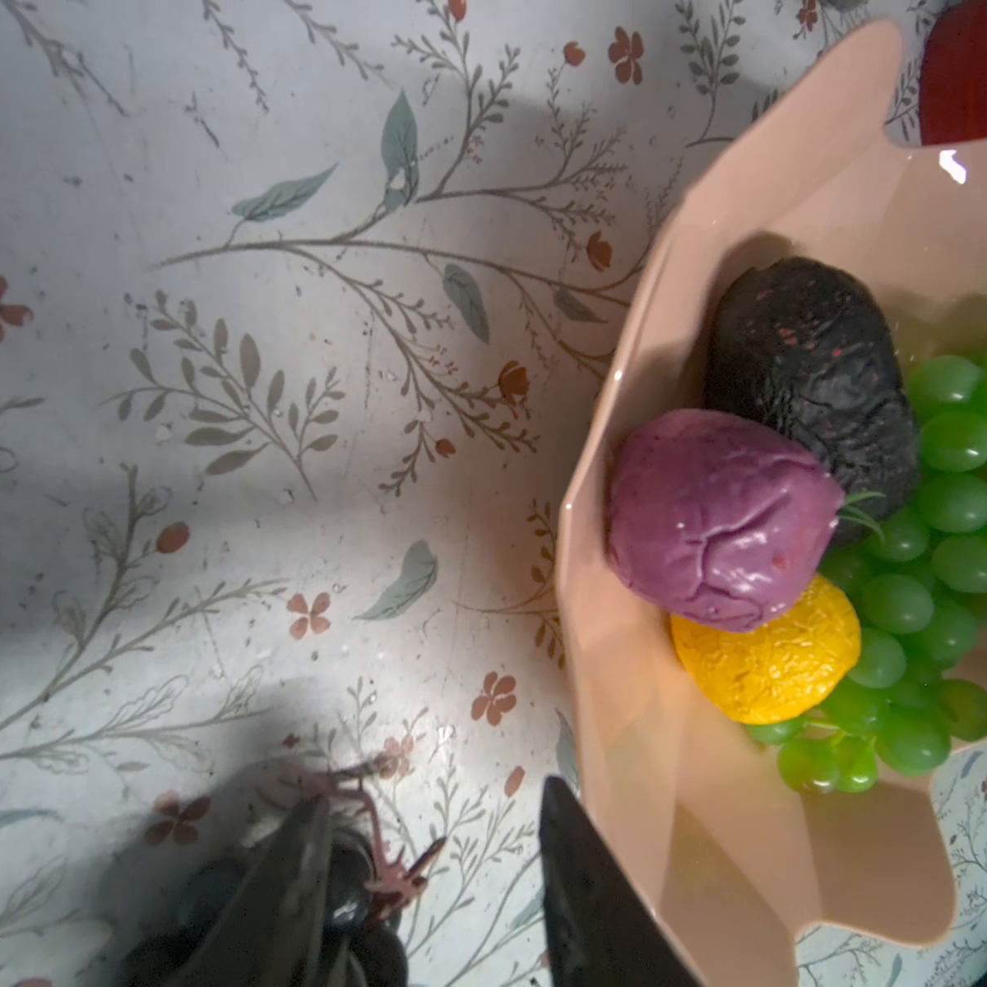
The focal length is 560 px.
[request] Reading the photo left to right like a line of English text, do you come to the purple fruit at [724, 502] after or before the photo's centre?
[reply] after
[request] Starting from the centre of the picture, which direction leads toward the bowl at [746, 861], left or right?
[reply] right
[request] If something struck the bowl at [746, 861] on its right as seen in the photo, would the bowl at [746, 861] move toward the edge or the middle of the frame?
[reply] the middle
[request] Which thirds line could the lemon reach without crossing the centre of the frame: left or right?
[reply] right
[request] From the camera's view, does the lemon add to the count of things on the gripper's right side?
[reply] yes
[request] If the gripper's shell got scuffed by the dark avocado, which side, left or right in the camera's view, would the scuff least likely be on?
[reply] left
